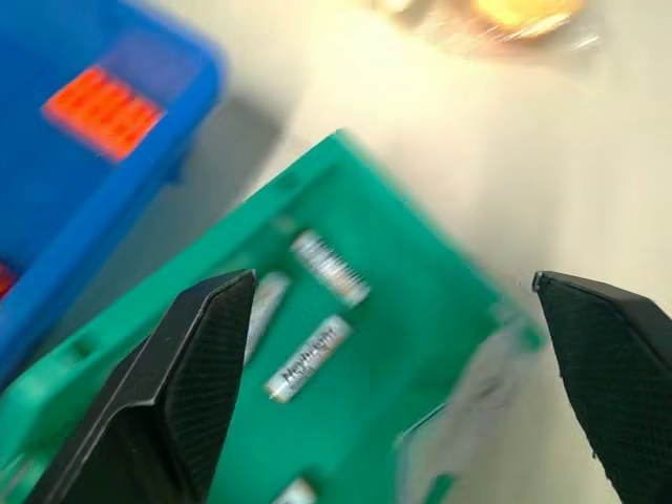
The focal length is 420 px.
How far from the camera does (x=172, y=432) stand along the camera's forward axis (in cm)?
5.7

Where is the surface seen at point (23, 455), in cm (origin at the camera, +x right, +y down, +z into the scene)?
(-9.7, 6.4, 13.0)

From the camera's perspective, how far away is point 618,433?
0.070 m

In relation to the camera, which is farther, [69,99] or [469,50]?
[469,50]

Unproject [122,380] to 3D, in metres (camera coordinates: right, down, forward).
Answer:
(-0.030, 0.018, 0.059)

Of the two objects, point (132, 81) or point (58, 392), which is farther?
point (132, 81)

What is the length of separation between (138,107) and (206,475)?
0.635ft

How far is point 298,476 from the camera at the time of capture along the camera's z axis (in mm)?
191

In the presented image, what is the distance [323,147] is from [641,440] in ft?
0.465

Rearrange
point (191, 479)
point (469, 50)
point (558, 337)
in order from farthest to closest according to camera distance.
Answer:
point (469, 50)
point (558, 337)
point (191, 479)

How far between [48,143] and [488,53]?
30.3 centimetres

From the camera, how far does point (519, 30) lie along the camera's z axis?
30.8 cm

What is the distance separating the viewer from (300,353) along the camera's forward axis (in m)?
0.209

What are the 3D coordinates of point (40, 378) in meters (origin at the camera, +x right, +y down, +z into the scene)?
(-0.086, 0.038, 0.122)

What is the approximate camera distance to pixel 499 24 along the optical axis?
30.3cm

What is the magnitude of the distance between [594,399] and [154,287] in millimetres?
125

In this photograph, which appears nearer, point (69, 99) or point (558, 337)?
point (558, 337)

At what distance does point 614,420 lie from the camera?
71 mm

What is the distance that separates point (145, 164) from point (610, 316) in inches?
6.24

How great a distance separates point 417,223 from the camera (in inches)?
7.04

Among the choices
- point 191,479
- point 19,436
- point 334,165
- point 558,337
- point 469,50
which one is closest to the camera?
point 191,479

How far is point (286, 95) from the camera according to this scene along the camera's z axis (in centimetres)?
25.1

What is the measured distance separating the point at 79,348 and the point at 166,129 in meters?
0.091
